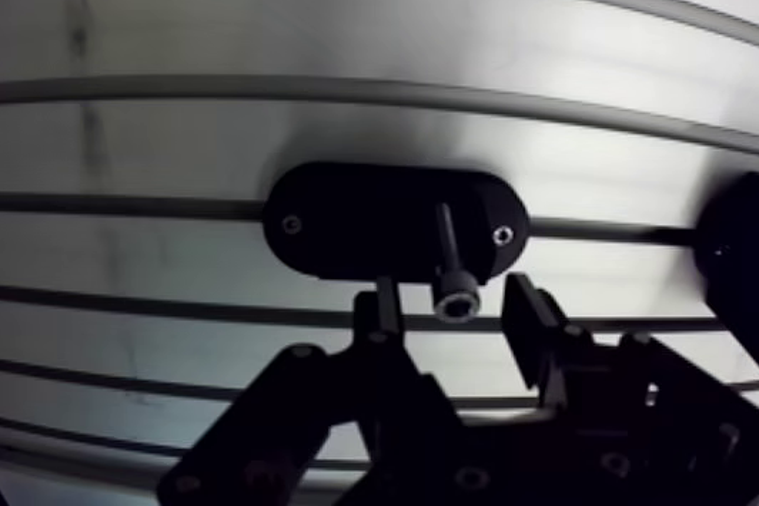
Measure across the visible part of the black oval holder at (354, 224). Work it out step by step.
Physical size ≈ 9.9 cm
Edges: (275, 183), (514, 262)
Size in the image = √((514 - 275)² + (262 - 183)²) = 252 px
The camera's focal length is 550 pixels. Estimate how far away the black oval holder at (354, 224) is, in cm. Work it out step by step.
Depth = focal length · physical size / size in the image = 550 · 9.9 / 252 = 21.6 cm
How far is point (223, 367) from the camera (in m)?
0.252
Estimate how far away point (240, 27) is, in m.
0.182
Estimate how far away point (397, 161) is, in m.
0.208
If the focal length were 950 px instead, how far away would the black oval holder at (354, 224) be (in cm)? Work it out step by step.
Depth = focal length · physical size / size in the image = 950 · 9.9 / 252 = 37.3 cm
